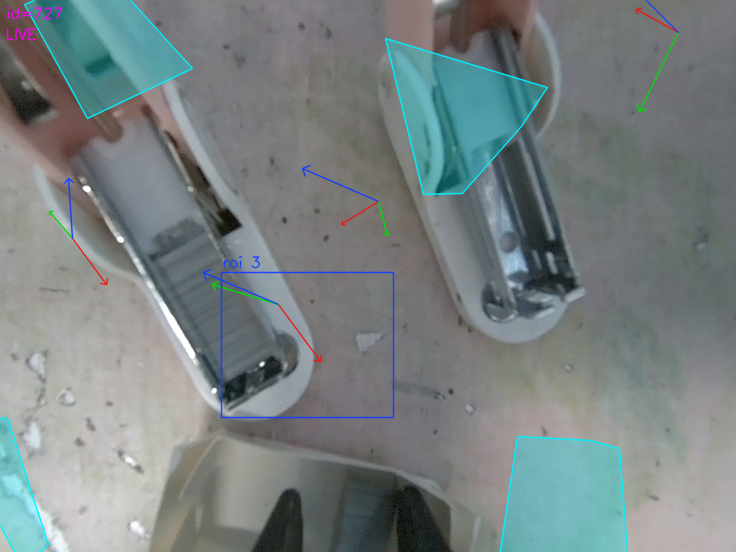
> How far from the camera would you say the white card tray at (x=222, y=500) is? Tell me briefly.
The z-distance from the camera to the white card tray at (x=222, y=500) is 0.094 meters.
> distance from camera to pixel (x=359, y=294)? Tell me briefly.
Seen from the camera, pixel (x=359, y=294) lies at a depth of 0.099 meters.
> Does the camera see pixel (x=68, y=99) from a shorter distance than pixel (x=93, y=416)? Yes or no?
Yes.
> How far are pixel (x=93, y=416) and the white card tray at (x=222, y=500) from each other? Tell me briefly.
The 3D distance between pixel (x=93, y=416) and the white card tray at (x=222, y=500) comes to 0.036 meters.
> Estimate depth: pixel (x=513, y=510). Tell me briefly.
Along the camera's viewing axis, pixel (x=513, y=510) is 0.108 meters out.
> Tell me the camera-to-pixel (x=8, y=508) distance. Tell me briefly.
The camera is separated from pixel (x=8, y=508) by 0.090 meters.
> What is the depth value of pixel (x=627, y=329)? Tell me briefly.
The distance between the lens and pixel (x=627, y=329) is 0.110 meters.
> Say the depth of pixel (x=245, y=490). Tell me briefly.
The camera sees pixel (x=245, y=490) at a depth of 0.094 meters.
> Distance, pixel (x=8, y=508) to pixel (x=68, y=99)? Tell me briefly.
Between pixel (x=8, y=508) and pixel (x=68, y=99), the distance is 0.091 meters.
